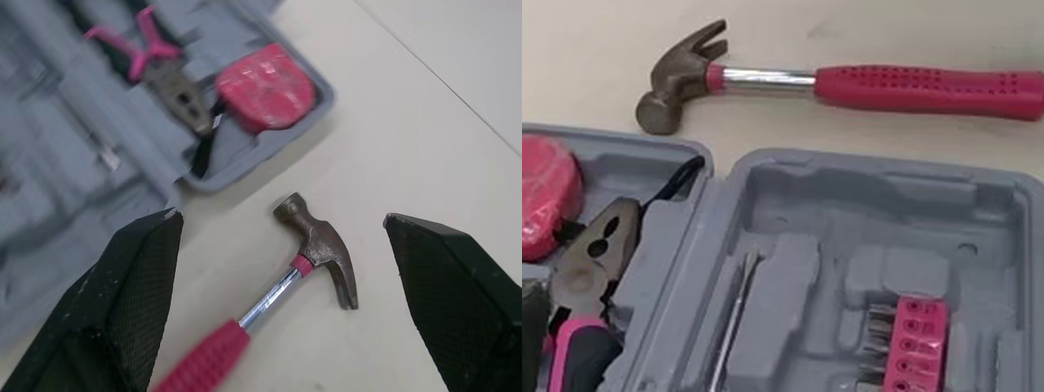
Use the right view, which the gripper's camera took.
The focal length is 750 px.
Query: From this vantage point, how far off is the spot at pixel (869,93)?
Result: The distance between the lens and the spot at pixel (869,93) is 33.5 centimetres.
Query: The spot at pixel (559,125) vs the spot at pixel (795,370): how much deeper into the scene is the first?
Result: The depth of the spot at pixel (559,125) exceeds that of the spot at pixel (795,370) by 8.0 centimetres.
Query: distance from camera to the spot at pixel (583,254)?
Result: From the lens, the spot at pixel (583,254) is about 27.0 centimetres away.
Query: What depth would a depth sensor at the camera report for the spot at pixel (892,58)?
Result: The estimated depth of the spot at pixel (892,58) from the camera is 36.7 centimetres.
